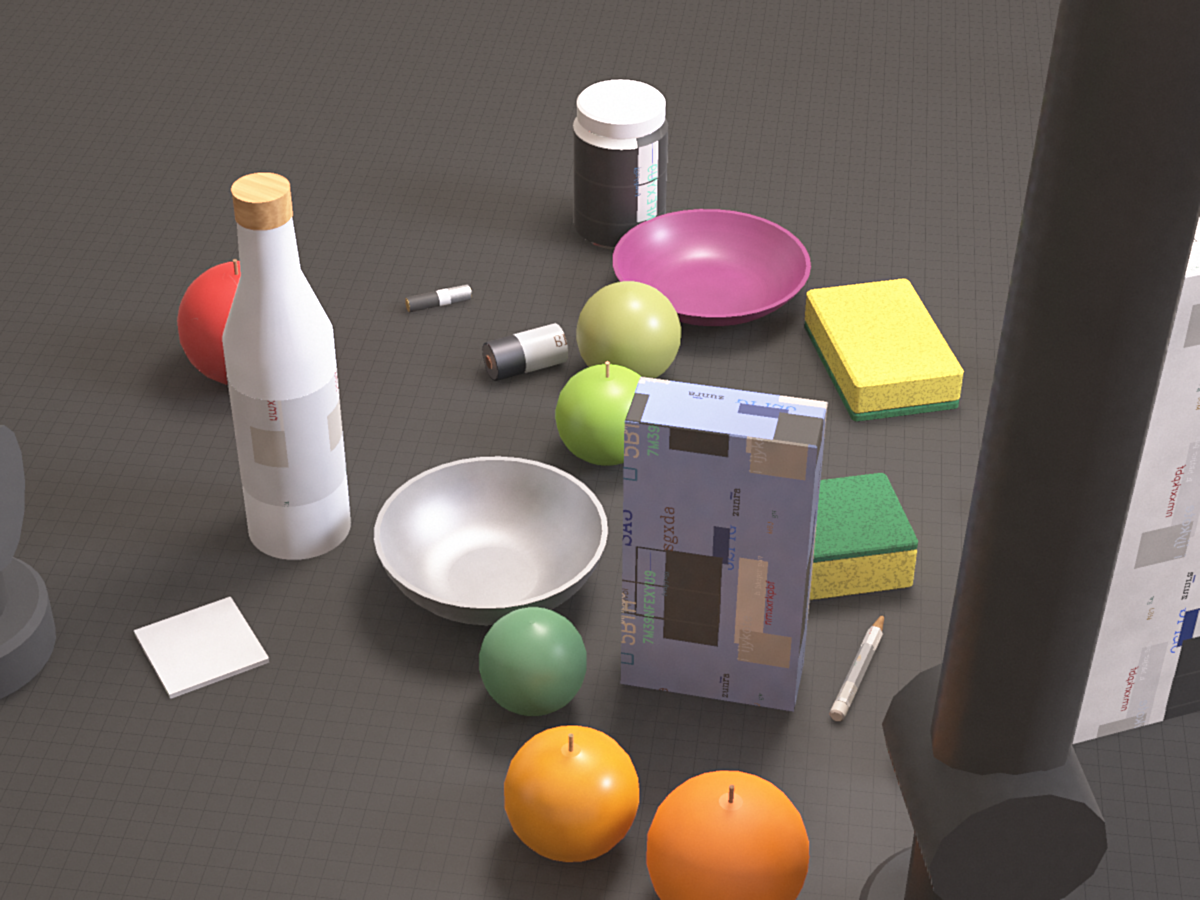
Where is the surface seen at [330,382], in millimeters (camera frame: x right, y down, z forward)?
(-149, -37, 1115)

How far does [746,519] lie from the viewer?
1000 millimetres

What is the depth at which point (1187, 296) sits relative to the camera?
88.6 cm

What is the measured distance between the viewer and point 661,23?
171.1cm

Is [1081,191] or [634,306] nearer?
[1081,191]

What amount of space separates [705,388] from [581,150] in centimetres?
43.5

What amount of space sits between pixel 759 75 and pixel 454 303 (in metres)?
0.402

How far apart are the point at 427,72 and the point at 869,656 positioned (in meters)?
0.742

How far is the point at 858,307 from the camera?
132.3 cm

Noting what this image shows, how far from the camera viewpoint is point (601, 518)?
1138mm

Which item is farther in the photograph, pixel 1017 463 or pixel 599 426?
pixel 599 426

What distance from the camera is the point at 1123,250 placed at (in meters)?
0.668

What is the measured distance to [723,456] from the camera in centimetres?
97.9

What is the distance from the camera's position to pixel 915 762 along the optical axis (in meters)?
0.856

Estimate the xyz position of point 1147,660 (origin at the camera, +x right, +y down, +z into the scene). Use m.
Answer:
(0.280, 0.108, 1.034)

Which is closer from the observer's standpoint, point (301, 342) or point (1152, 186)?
point (1152, 186)

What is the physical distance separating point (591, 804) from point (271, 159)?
734mm

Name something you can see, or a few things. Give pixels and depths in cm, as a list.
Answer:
- tile (201, 647): 110.7 cm
- bottle (283, 385): 109.3 cm
